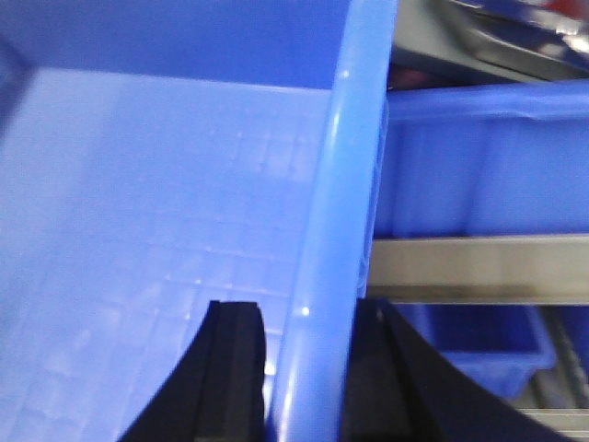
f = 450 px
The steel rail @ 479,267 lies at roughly 45.1 centimetres from the camera.
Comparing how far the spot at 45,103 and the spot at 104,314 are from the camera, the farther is the spot at 45,103.
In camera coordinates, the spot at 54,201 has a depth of 31.7 centimetres.
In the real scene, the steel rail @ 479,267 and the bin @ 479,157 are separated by 13.8 centimetres, point to point.
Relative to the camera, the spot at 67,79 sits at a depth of 36.6 centimetres.
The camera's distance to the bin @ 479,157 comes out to 36.3 centimetres.
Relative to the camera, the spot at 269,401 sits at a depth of 10.4 centimetres.
